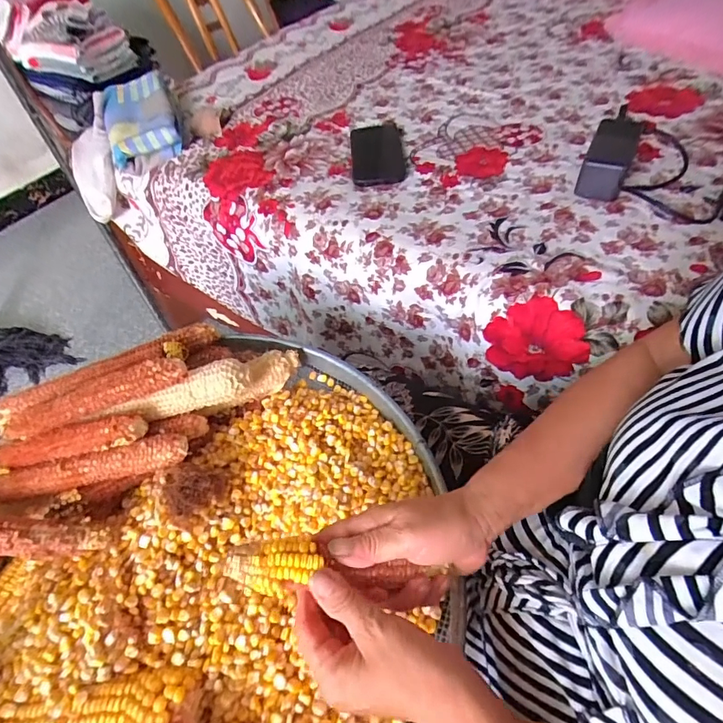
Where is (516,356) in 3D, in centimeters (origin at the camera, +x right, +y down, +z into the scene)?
(18.1, -0.5, 50.8)

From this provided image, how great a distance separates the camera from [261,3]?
1.385 meters

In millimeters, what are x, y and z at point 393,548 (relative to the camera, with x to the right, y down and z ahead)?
(21, 124, 289)

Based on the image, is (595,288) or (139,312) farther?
(139,312)

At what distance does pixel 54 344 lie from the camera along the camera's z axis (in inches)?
44.15

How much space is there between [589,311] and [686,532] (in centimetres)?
29.2

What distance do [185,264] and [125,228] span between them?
0.130 meters

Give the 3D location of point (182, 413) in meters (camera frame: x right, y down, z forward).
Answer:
(-0.184, 0.053, 0.449)

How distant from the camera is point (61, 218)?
149.7 centimetres

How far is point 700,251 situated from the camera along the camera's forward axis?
1.580 feet

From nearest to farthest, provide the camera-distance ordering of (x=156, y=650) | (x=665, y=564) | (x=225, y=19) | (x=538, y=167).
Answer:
(x=665, y=564) → (x=156, y=650) → (x=538, y=167) → (x=225, y=19)

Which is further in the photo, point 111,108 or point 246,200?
point 111,108

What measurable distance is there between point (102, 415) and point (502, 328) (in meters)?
0.427

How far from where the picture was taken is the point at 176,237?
0.743m

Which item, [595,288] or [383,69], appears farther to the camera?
[383,69]

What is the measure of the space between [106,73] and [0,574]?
1205mm

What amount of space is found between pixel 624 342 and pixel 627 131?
13.90 inches

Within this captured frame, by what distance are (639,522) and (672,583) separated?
0.095 feet

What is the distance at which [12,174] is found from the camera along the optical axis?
141.7 centimetres

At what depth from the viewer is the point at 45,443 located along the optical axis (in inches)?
16.21

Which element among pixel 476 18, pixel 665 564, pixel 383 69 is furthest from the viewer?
pixel 476 18

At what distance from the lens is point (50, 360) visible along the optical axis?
110.9 centimetres

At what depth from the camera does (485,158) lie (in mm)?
629
